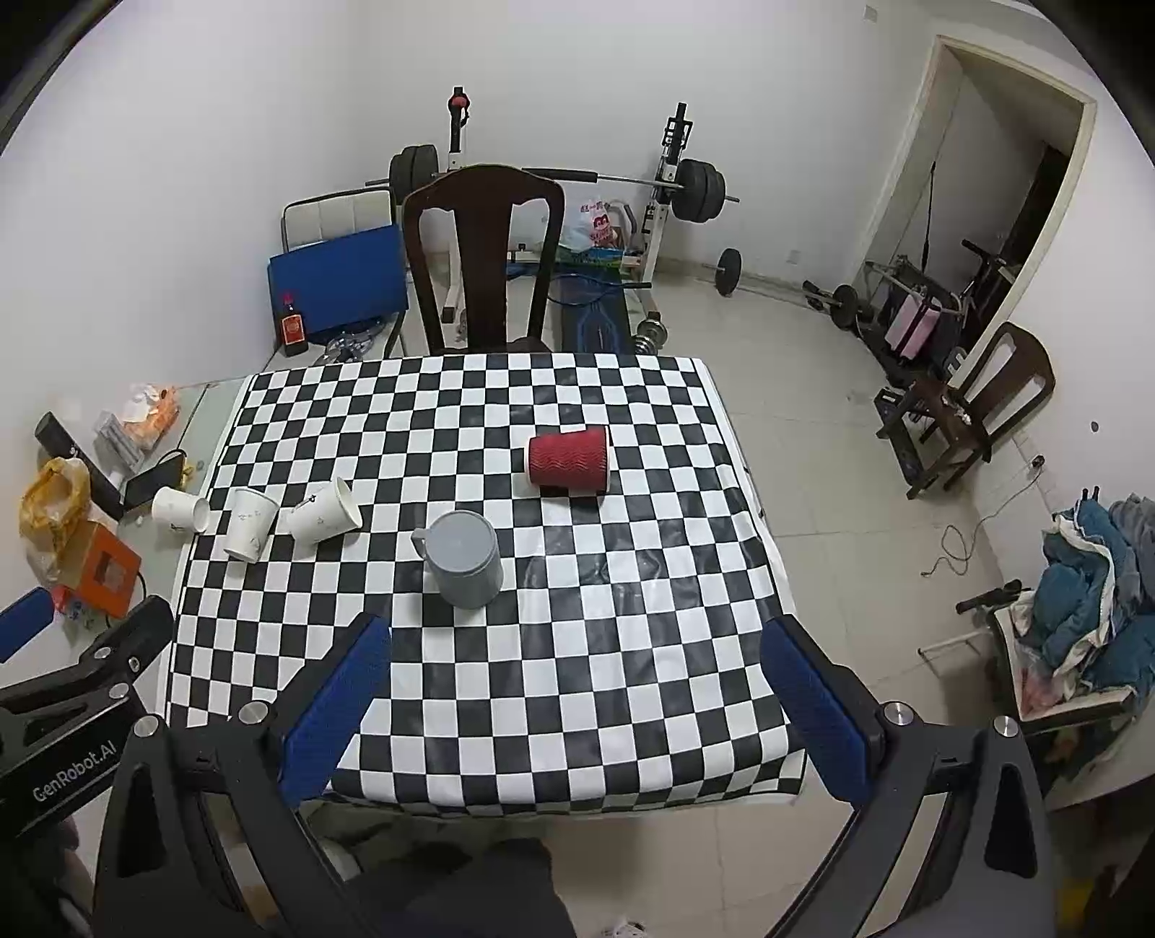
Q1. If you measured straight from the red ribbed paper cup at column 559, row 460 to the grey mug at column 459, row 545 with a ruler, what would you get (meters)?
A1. 0.180 m.

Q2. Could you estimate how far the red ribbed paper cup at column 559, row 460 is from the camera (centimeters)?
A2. 55.8 cm.

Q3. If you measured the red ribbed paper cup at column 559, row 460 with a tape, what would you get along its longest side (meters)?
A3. 0.105 m.

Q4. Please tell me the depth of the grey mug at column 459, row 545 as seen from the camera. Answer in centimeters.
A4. 44.0 cm.

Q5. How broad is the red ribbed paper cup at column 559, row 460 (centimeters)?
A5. 7.3 cm.

